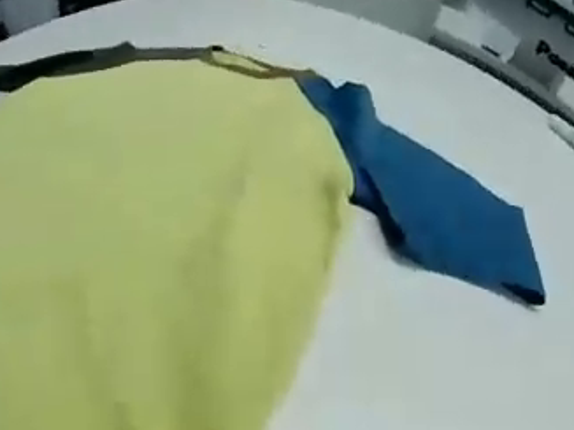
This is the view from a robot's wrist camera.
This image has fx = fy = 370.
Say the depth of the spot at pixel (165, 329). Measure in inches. That's 5.8 in.
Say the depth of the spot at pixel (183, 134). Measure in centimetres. I'd estimate 26.8 cm.
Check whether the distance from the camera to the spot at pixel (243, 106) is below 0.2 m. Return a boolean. False
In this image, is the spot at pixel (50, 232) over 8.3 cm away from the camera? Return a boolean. True
